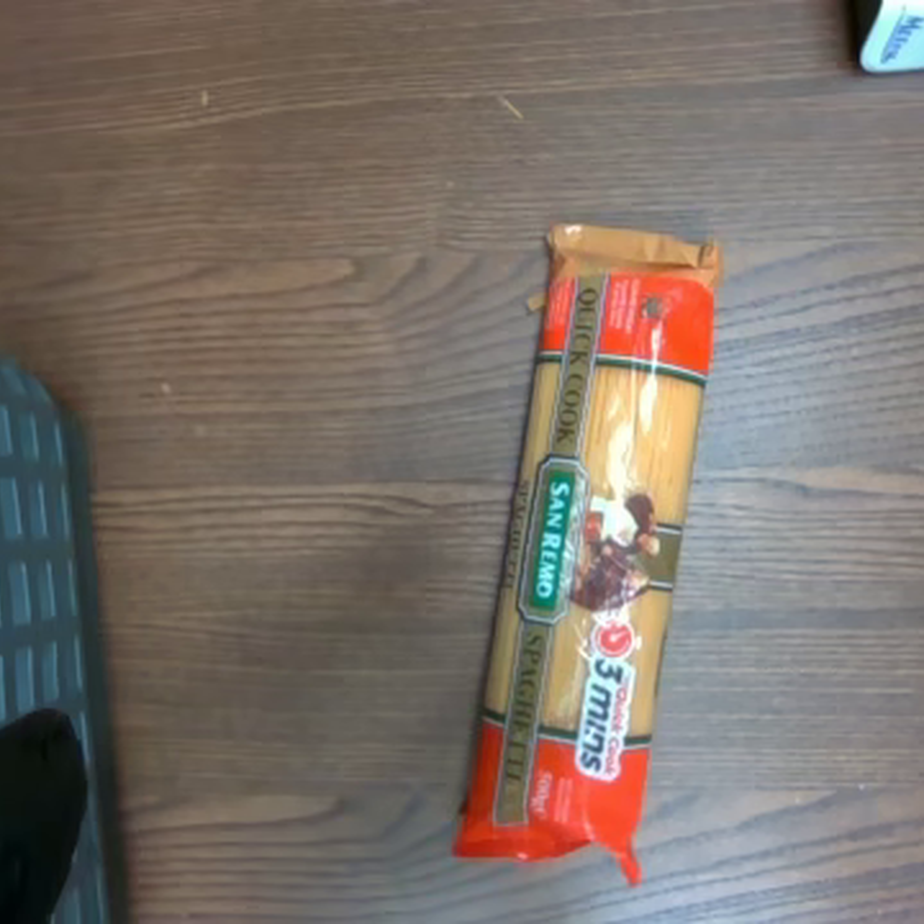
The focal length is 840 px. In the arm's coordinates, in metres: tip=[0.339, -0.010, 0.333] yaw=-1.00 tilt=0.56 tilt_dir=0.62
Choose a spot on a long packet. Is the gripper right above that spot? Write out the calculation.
Long packet: at (601, 496)
Going straight down, the gripper lands at: (528, 598)
Offset right in the picture ≈ 0.035 m
Offset up in the picture ≈ 0.050 m
Picture right, in the arm's axes = (cos(yaw), sin(yaw)) = (cos(-1.00), sin(-1.00)) = (0.540, -0.841)
Picture up, in the arm's axes = (-sin(yaw), cos(yaw)) = (0.841, 0.540)
Move = offset right × picture right + offset up × picture up = 0.035 × (0.540, -0.841) + 0.050 × (0.841, 0.540) = (0.061, -0.002) m
Target = tip + move = (0.339, -0.010) + (0.061, -0.002) = (0.400, -0.012) m
Length of the move = √(0.061² + (-0.002)²) = 0.061 m
Lined up (within 0.02 m)? 0.061 ≥ 0.02, so no
